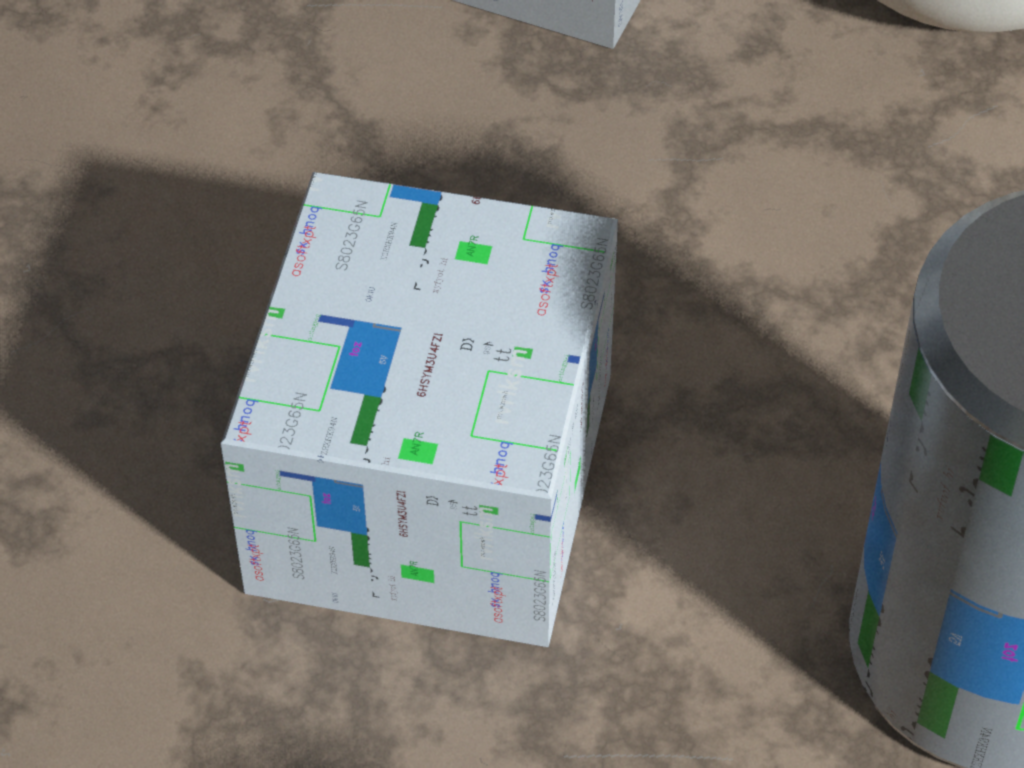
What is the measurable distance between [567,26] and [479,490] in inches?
7.63

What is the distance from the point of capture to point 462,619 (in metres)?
0.560

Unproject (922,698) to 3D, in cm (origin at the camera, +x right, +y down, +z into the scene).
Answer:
(8.5, 6.5, 52.9)

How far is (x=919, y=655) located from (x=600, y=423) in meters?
0.112

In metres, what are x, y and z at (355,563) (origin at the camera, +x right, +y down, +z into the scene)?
(-0.034, 0.039, 0.550)

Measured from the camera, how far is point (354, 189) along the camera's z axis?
564mm

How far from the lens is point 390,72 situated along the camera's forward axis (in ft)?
2.191

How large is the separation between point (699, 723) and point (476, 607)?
54 mm

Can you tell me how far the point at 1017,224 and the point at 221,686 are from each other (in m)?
0.202

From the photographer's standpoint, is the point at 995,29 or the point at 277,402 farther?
the point at 995,29

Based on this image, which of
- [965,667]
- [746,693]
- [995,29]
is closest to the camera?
[965,667]

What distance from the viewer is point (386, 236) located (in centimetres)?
55.6

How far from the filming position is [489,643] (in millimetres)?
563

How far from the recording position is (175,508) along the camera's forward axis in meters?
0.585

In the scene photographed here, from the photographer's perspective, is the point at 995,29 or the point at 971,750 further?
the point at 995,29

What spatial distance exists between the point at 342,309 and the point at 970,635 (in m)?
0.149

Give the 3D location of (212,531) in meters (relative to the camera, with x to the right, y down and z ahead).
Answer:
(-0.068, 0.034, 0.581)

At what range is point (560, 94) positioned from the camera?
0.663 metres

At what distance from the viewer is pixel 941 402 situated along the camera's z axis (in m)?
0.461

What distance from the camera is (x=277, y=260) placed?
62.9 cm

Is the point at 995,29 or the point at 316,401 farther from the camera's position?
the point at 995,29

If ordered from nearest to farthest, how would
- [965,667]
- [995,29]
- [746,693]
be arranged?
[965,667], [746,693], [995,29]

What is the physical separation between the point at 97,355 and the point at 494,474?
0.136 meters
